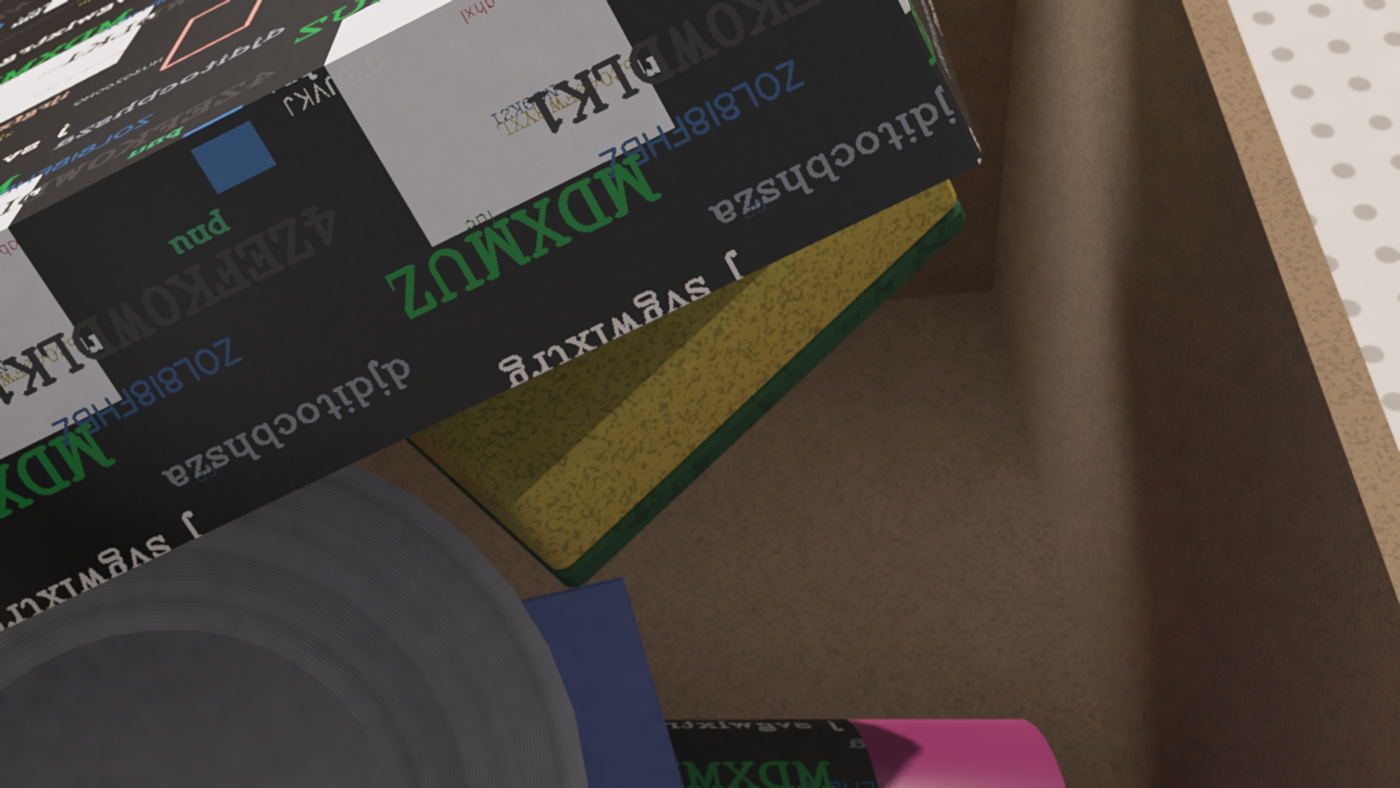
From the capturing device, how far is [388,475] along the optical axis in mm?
710

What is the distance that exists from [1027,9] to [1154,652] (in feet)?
0.59

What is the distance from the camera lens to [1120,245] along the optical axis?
1.886 ft

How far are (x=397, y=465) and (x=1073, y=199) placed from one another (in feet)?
0.68

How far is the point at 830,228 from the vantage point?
1.134 feet

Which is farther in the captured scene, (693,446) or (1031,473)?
(1031,473)

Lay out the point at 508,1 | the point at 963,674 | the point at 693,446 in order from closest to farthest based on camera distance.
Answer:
the point at 508,1 < the point at 693,446 < the point at 963,674

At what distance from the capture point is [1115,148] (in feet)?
1.87

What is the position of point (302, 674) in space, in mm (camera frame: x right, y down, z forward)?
(-71, 50, 459)

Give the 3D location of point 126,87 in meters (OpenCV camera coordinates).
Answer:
(-0.087, -0.047, 0.389)

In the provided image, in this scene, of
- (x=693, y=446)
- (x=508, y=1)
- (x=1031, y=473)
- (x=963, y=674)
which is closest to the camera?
(x=508, y=1)

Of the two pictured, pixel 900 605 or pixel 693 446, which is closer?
pixel 693 446

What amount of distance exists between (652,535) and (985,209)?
13.6cm

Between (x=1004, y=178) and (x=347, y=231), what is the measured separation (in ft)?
1.30

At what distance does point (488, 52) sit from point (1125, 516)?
29.9 cm

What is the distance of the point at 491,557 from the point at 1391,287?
1.12 m

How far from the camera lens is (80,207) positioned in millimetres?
343

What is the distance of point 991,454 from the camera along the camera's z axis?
710mm

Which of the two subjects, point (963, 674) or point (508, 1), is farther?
point (963, 674)

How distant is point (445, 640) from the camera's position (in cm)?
45.2

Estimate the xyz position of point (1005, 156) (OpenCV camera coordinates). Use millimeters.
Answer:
(85, -66, 712)

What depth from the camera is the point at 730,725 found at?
0.54 m

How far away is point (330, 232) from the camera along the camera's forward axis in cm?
34.5
